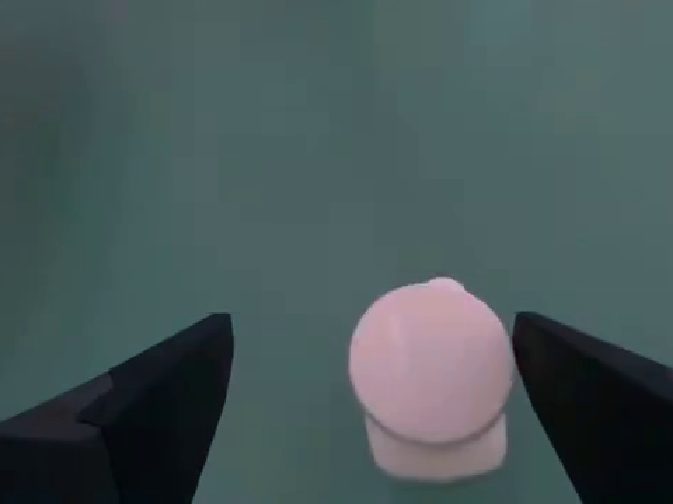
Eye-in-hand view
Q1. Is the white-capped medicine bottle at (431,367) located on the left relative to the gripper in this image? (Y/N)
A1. N

